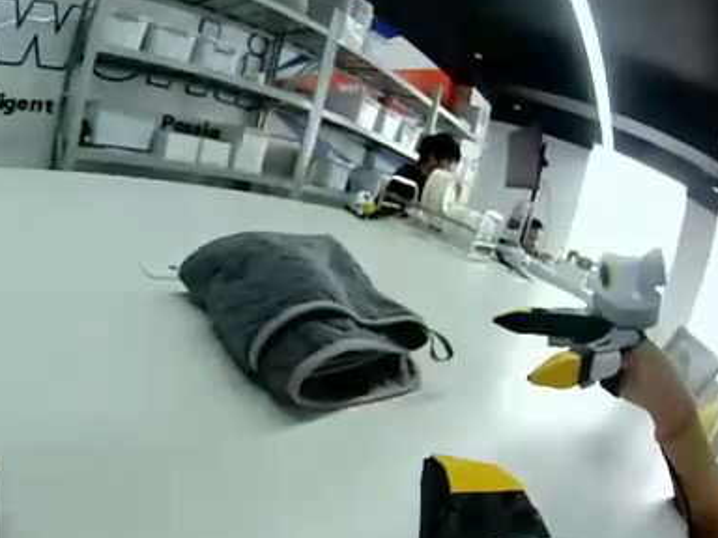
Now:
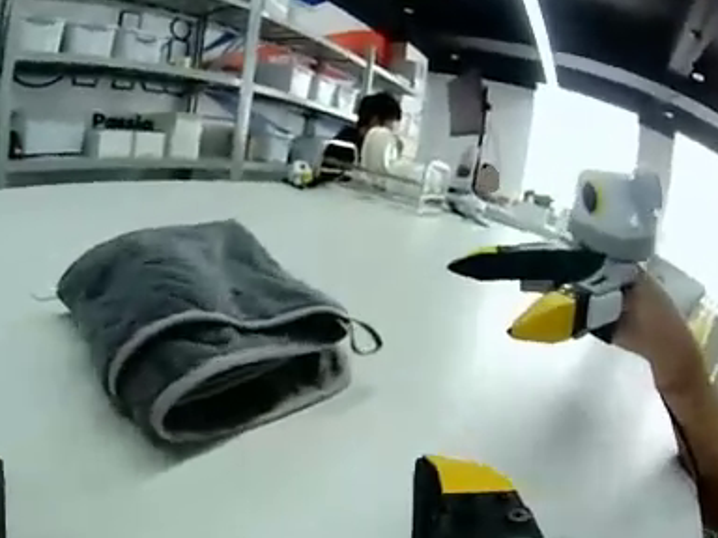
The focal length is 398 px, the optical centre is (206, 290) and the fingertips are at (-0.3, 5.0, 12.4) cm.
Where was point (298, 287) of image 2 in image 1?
[390, 299]
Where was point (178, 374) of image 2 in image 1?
[316, 348]
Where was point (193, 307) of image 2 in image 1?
[327, 298]
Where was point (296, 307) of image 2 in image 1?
[393, 314]
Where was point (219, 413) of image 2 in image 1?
[331, 389]
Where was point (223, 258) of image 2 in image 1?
[330, 266]
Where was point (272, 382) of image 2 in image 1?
[366, 372]
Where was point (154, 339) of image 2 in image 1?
[298, 318]
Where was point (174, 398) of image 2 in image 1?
[311, 368]
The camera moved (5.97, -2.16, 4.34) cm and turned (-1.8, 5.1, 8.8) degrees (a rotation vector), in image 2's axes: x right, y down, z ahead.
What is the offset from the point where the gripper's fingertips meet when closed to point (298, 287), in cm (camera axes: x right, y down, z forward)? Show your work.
In image 1: (390, 299)
Lens distortion: too large to triangulate
Depth ≈ 27.8 cm
Right of the camera ≈ 6.6 cm
Down from the camera ≈ -0.2 cm
Offset = (right, down, depth) - fingertips = (6.6, -0.2, 27.8) - (-0.3, 5.0, 12.4) = (6.9, -5.2, 15.4) cm
If I closed now, would that point be between the fingertips? no
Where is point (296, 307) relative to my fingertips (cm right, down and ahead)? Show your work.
In image 1: (393, 314)
Lens distortion: too large to triangulate
Depth ≈ 24.1 cm
Right of the camera ≈ 5.6 cm
Down from the camera ≈ 1.1 cm
Offset = (right, down, depth) - fingertips = (5.6, 1.1, 24.1) - (-0.3, 5.0, 12.4) = (5.9, -3.9, 11.7) cm
If I closed now, would that point be between the fingertips? no
